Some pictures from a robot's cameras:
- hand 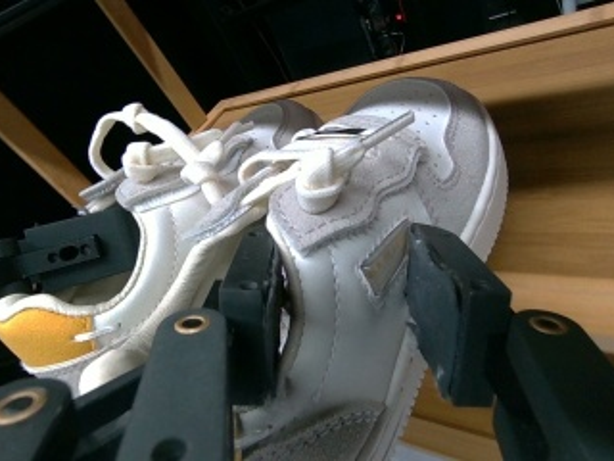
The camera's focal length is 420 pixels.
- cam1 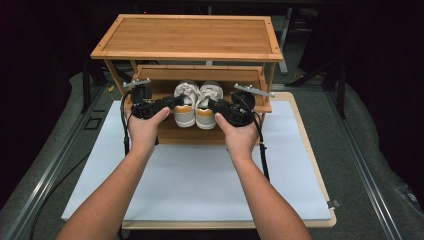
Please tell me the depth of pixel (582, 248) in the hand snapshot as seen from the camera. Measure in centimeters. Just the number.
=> 14.5
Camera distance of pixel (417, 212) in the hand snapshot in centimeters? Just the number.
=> 11.2
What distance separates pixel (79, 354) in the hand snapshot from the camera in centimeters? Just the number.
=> 13.7
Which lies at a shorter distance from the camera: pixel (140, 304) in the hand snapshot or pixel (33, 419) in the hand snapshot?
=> pixel (33, 419) in the hand snapshot
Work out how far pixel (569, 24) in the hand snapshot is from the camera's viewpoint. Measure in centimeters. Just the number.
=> 25.0
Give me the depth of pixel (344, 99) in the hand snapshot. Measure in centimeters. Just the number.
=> 32.1
